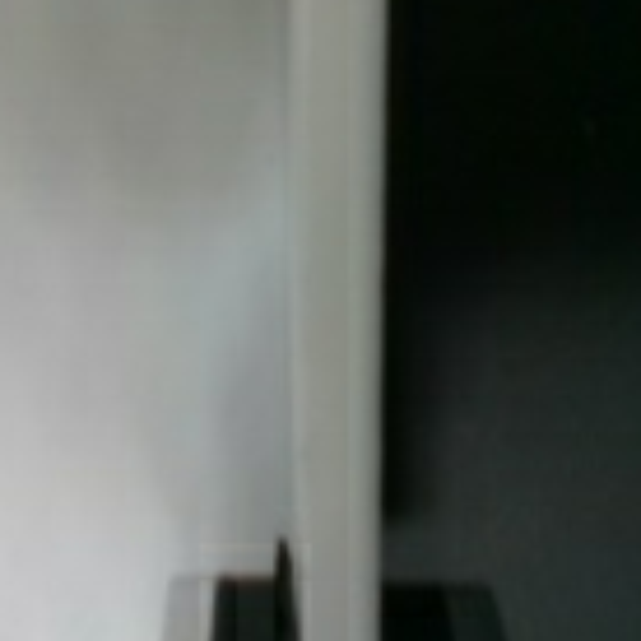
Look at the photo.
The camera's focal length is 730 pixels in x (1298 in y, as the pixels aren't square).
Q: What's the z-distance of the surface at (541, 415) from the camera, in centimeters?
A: Its depth is about 9.7 cm.
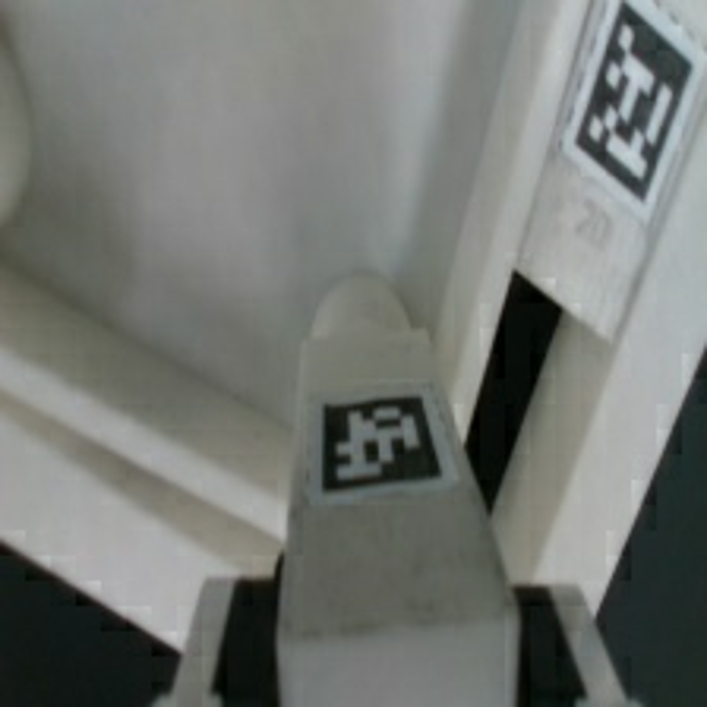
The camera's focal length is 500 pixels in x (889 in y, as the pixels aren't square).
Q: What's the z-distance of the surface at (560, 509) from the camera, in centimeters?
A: Its depth is about 13.3 cm.
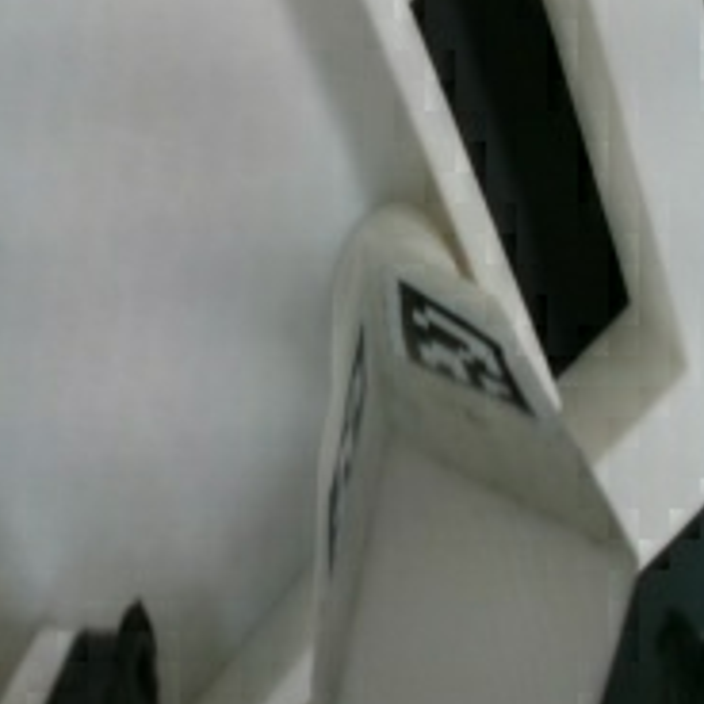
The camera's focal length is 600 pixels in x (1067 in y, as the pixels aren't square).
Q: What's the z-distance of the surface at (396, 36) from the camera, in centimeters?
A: Its depth is about 11.8 cm.
